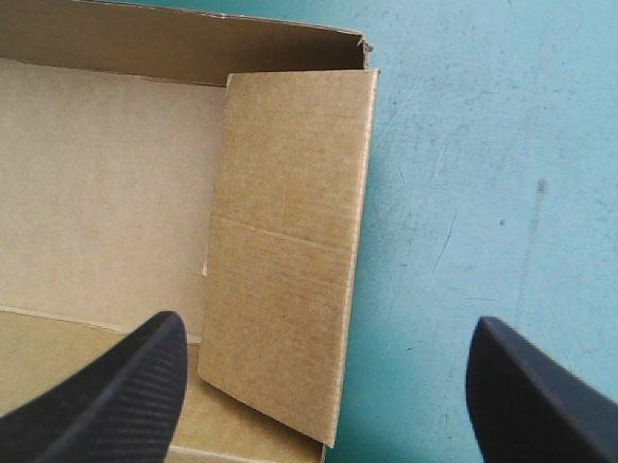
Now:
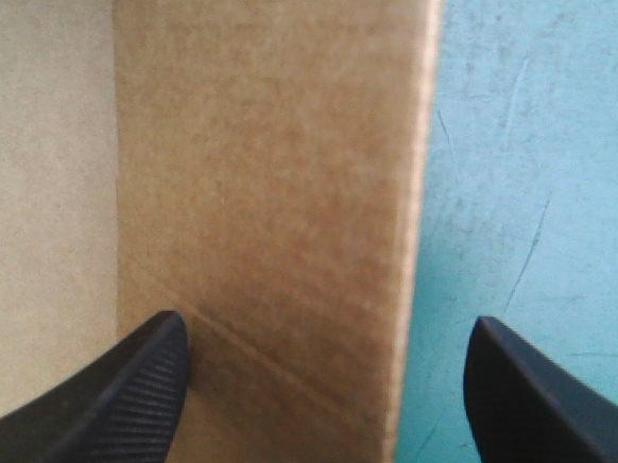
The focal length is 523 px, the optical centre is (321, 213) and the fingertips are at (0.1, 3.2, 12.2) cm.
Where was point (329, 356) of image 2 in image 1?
[332, 229]
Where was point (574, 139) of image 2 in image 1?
[469, 185]
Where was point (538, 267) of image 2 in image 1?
[451, 249]
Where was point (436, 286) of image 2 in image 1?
[396, 257]
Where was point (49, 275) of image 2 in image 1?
[187, 239]
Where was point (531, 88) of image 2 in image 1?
[446, 159]
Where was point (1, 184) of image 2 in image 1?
[167, 189]
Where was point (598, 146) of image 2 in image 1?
[481, 188]
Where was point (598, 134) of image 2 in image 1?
[481, 182]
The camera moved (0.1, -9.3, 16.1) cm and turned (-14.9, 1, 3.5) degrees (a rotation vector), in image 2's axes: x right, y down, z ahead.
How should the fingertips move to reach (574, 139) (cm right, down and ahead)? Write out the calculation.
Same point in image 1: (469, 185)
Lens distortion: small
With the camera's turn undone = (469, 185) rotated by (14.9, -1, -3.5) degrees = (460, 35)
Parallax in x = 460 - 574 = -114 px
Pixels from centre = 460 - 321 = 139 px
Depth = (focal length * move right - pixels from centre * move ahead) / parallax = (523 * 0.1 - 139 * 16.1) / (-114) = (52.3 - 2237.9) / (-114) = -2185.6 / (-114) = 19.2 cm
Right of the camera = (x - centre x) * depth / focal length = (574 - 321) * 19.2 / 523 = 9.3 cm
Down from the camera = (y - centre y) * depth / focal length = (139 - 213) * 19.2 / 523 = -2.7 cm
From the fingertips = (right, down, depth) - fingertips = (9.3, -2.7, 19.2) - (0.1, 3.2, 12.2) = (9.2, -5.9, 7.0) cm
Is that point where the fingertips would close? no
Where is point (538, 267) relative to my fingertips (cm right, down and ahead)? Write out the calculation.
Same point in image 1: (451, 249)
Lens distortion: small
With the camera's turn undone = (451, 249) rotated by (14.9, -1, -3.5) degrees = (441, 104)
Parallax in y = 104 - 267 = -163 px
Pixels from centre = 104 - 213 = -109 px
Depth = (focal length * move down - pixels from centre * move ahead) / parallax = (523 * (-9.3) - (-109) * 16.1) / (-163) = (-4863.9 - (-1754.9)) / (-163) = -3109 / (-163) = 19.1 cm
Right of the camera = (x - centre x) * depth / focal length = (538 - 321) * 19.1 / 523 = 7.9 cm
Down from the camera = (y - centre y) * depth / focal length = (267 - 213) * 19.1 / 523 = 2.0 cm
From the fingertips = (right, down, depth) - fingertips = (7.9, 2.0, 19.1) - (0.1, 3.2, 12.2) = (7.8, -1.2, 6.9) cm
Is that point where the fingertips would close? no
